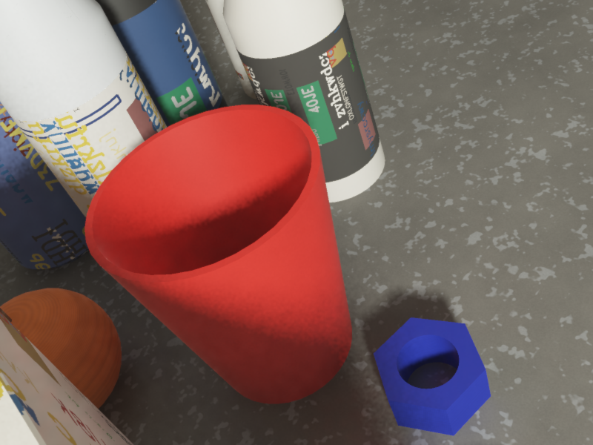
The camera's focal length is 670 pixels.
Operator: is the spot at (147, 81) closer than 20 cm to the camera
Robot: nope
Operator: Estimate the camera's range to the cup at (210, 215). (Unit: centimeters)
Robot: 29.9 cm
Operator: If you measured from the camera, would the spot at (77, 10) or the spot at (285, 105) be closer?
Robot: the spot at (77, 10)
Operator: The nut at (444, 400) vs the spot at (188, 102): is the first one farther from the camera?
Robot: nope
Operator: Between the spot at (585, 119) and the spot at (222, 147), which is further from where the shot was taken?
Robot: the spot at (585, 119)
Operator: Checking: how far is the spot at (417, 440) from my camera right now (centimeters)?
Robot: 26.1 cm
